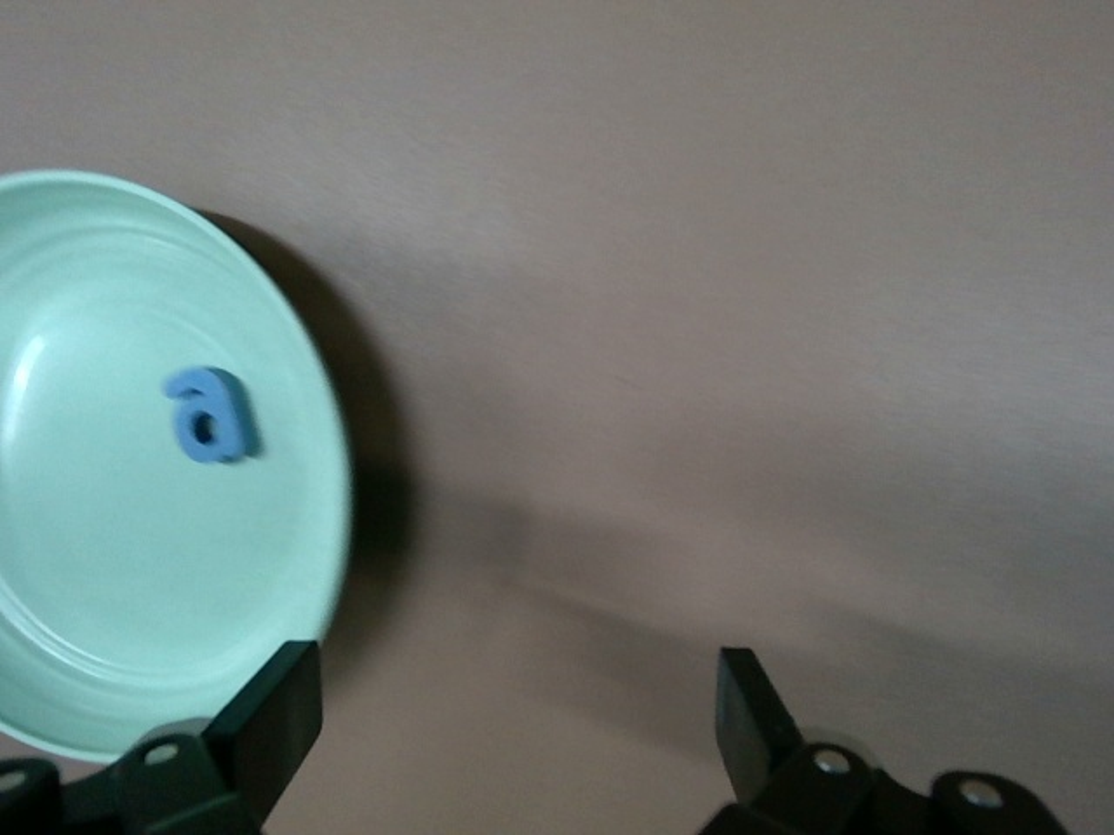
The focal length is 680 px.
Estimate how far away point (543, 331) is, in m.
0.218
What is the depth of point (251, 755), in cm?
11.7
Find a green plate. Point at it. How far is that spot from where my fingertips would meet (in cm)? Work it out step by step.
Where the fingertips would meet: pixel (520, 680), depth ≈ 16.4 cm
Green plate: pixel (107, 574), depth ≈ 25.2 cm
Ahead = object depth - fingertip depth = 25.2 - 16.4 = 8.8 cm
Right of the fingertips ≈ -16.1 cm
Down from the fingertips ≈ -0.6 cm
Total distance = √(ahead² + right² + down²) = √(8.8² + (-16.1)² + (-0.6)²) = 18.4 cm
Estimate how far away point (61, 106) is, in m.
0.240
